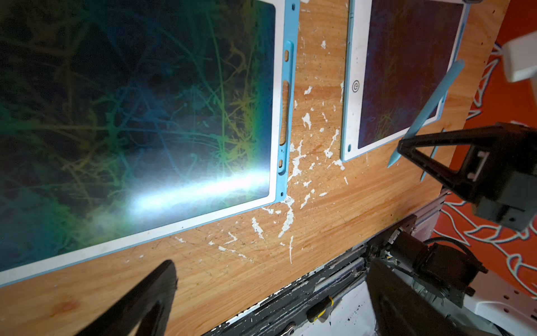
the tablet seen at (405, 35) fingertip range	320 millimetres.
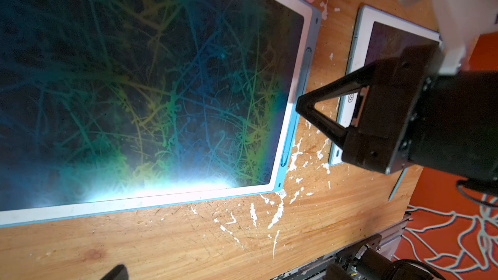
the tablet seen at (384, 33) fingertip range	351 millimetres.
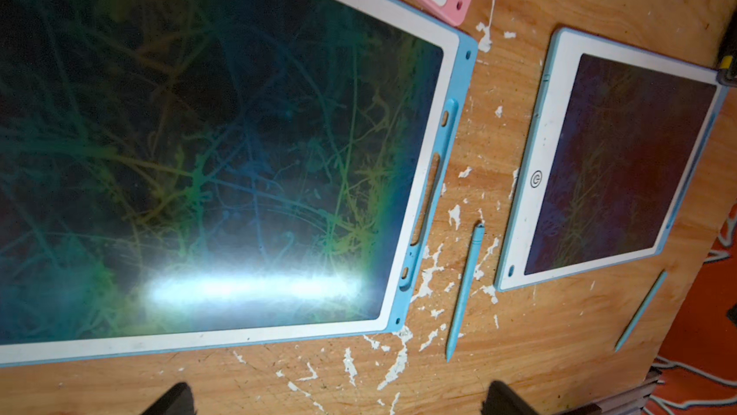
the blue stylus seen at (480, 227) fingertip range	184 millimetres.
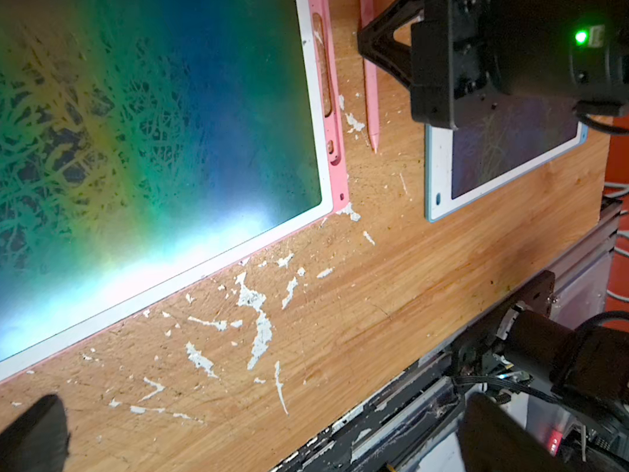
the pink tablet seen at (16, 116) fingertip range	155 millimetres.
